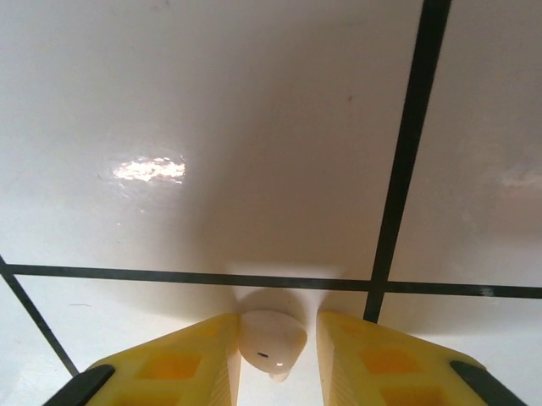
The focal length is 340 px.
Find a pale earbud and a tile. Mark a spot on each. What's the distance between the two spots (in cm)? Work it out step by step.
Pale earbud: at (272, 336), depth ≈ 8.3 cm
Tile: at (471, 227), depth ≈ 6.9 cm
Difference in the image plane ≈ 5.0 cm
Depth difference = 8.3 - 6.9 = 1.4 cm
Distance = √(difference in the image plane² + depth difference²) = √(5.0² + 1.4²) = 5.2 cm
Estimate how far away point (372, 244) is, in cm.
7.4
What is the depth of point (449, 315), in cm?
8.5
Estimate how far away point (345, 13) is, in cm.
4.9
